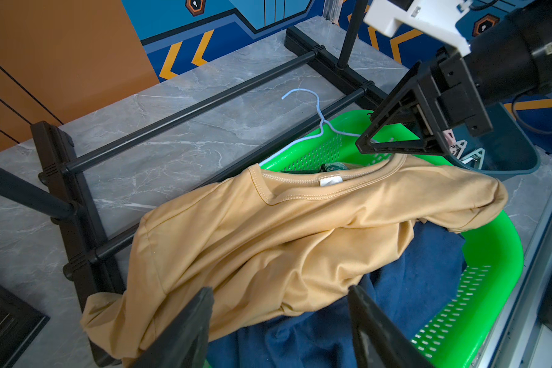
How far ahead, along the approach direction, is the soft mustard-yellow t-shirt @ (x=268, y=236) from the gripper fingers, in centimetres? Roughly 8.3 centimetres ahead of the tips.
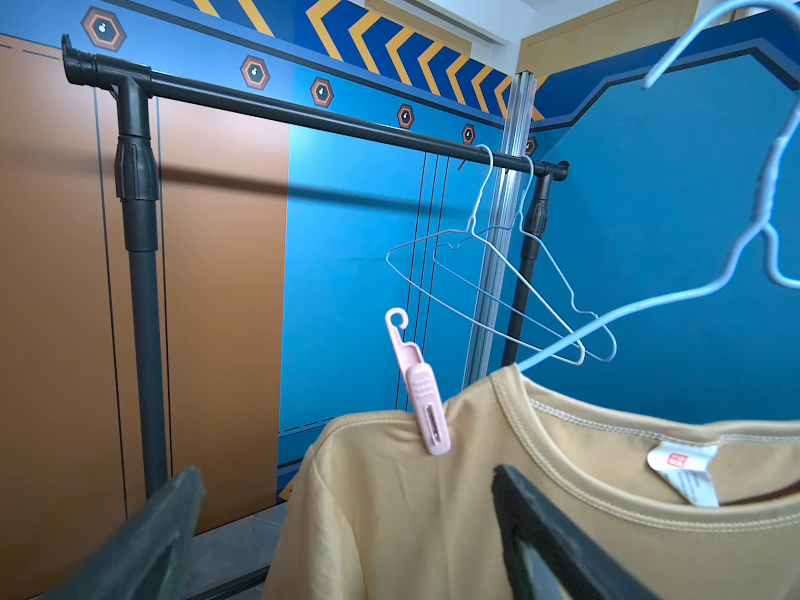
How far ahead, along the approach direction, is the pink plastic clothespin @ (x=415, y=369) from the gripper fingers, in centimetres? Roughly 7.6 centimetres ahead of the tips.
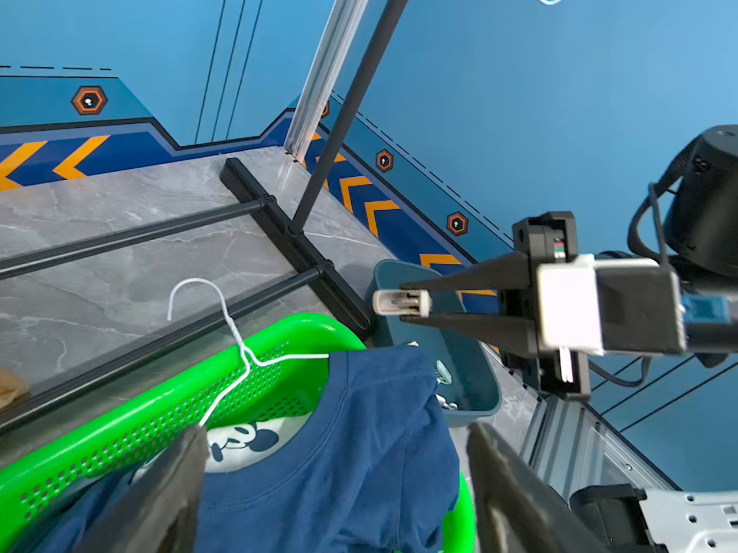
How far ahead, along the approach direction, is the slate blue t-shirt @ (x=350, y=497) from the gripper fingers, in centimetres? Roughly 13.0 centimetres ahead of the tips.
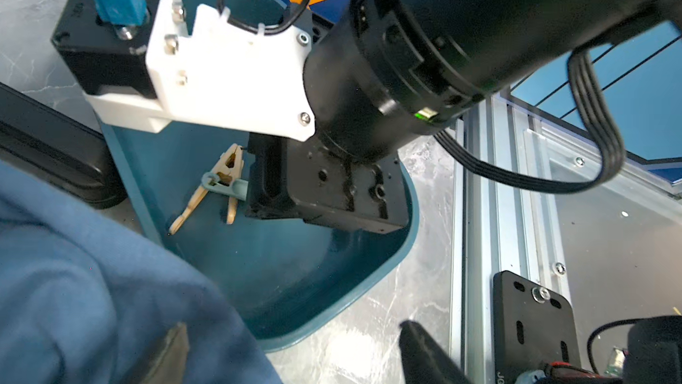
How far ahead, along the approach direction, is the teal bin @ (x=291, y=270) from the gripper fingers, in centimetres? Roughly 11.9 centimetres ahead of the tips.
